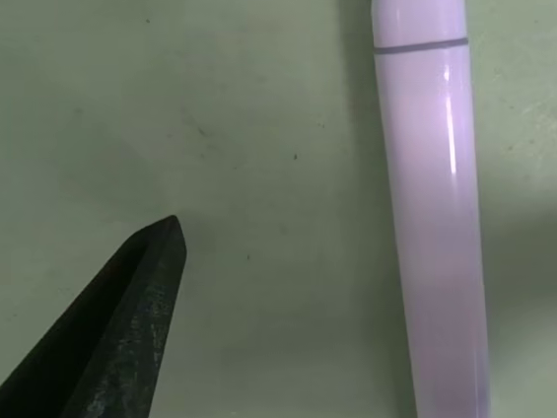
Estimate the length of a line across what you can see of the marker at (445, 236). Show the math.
Actual size ≈ 1.5 cm
Edges: (397, 240), (480, 234)
Size in the image = √((480 - 397)² + (240 - 234)²) = 83 px
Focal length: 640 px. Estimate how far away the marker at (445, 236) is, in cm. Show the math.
Distance from the camera = focal length × actual size / size in the image = 640 × 1.5 / 83 = 11.6 cm
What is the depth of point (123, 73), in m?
0.116
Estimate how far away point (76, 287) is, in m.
0.131
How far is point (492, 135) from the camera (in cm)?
12.1
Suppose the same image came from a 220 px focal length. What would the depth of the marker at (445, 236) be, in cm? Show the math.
Distance from the camera = focal length × actual size / size in the image = 220 × 1.5 / 83 = 4.0 cm
